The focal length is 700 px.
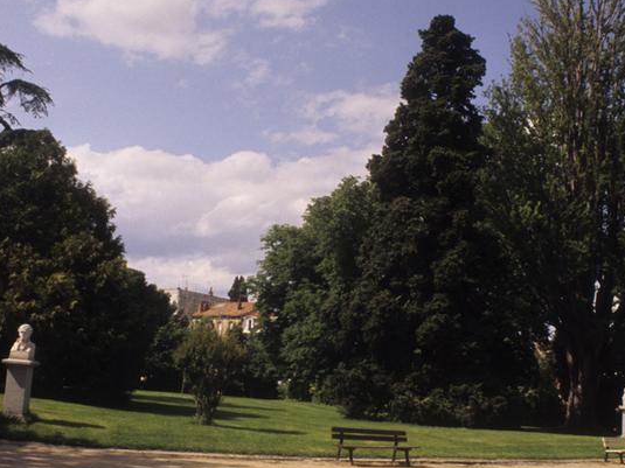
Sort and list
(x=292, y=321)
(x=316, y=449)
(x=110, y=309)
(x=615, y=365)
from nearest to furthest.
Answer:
(x=316, y=449), (x=110, y=309), (x=615, y=365), (x=292, y=321)

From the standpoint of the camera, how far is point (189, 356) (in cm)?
2066

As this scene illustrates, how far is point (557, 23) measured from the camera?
34.3 m

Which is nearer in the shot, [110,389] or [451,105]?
[110,389]

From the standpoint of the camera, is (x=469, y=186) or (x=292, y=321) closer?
(x=469, y=186)

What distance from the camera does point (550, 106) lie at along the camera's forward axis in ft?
110

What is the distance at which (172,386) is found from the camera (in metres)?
59.7

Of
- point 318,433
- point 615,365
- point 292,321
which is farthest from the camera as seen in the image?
point 292,321

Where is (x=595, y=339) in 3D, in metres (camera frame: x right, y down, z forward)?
(13.06, 4.86, 32.37)

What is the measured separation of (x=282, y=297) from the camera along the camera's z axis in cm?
5432

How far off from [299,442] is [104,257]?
49.8ft

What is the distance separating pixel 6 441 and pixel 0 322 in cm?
1207

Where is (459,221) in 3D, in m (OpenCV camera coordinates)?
(6.88, -0.59, 32.90)

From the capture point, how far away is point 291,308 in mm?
48430

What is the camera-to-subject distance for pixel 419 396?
3191 centimetres

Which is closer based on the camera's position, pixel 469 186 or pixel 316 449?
pixel 316 449

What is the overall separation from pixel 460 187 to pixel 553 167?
4272mm

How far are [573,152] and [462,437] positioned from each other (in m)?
15.4

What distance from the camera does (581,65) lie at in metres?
33.5

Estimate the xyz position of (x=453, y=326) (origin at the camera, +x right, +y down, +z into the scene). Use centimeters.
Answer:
(636, 416, 3154)

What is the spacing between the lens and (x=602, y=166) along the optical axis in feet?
103

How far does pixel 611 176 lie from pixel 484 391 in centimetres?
1126

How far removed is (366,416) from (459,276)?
791 cm
